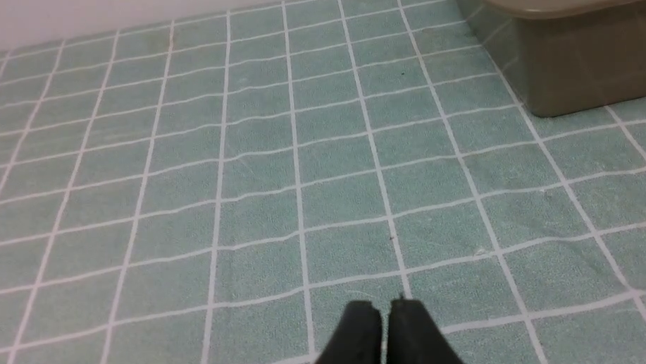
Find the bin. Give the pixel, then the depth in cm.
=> (620, 32), 32.2 centimeters
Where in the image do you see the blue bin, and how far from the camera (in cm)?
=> Can't see any blue bin.
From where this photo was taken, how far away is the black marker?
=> Not visible.
